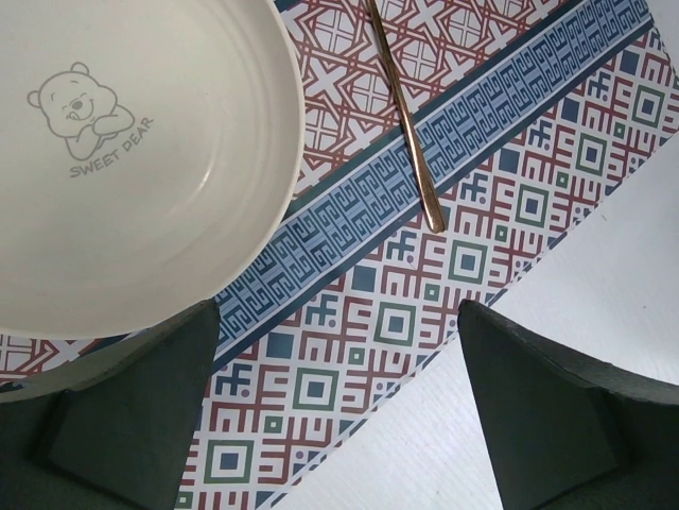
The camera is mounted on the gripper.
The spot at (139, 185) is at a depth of 0.206 m.
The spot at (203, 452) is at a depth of 0.233 m.
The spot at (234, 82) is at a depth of 0.212 m.
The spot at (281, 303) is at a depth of 0.237 m.
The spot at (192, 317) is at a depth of 0.125 m.
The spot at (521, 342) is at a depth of 0.101 m.
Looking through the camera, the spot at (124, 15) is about 0.196 m away.
